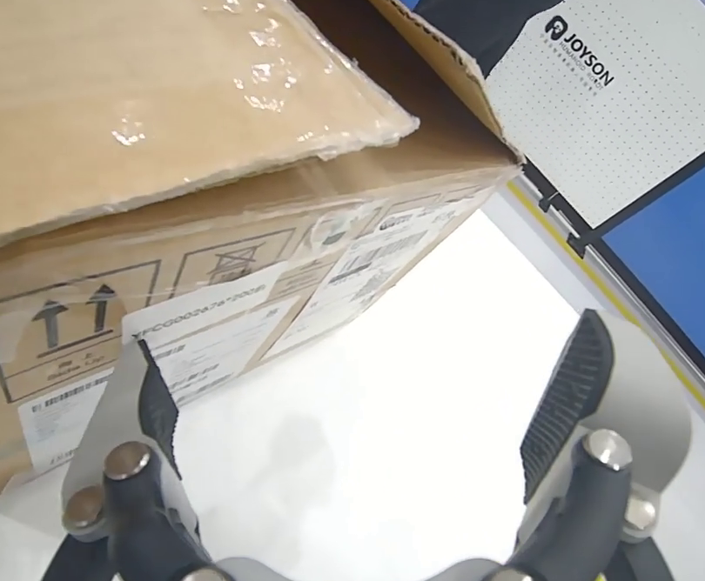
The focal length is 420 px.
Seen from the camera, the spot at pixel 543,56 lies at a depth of one hundred ninety-six centimetres.
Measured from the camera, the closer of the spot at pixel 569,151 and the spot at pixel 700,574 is the spot at pixel 700,574.
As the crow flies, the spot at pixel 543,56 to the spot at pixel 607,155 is fifty-nine centimetres.
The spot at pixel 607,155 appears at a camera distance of two hundred four centimetres.
